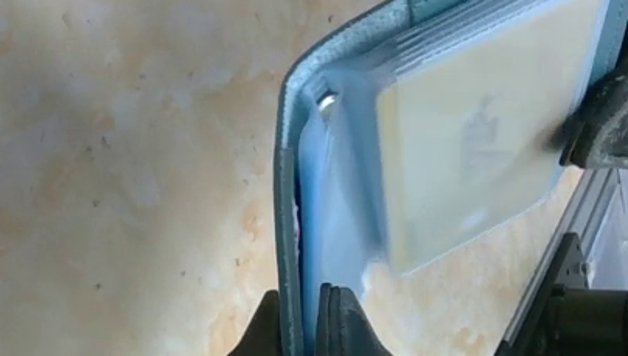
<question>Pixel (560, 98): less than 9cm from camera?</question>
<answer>no</answer>
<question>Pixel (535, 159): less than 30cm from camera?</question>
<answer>yes</answer>
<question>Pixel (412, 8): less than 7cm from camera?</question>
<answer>no</answer>
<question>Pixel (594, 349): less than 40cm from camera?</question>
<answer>no</answer>
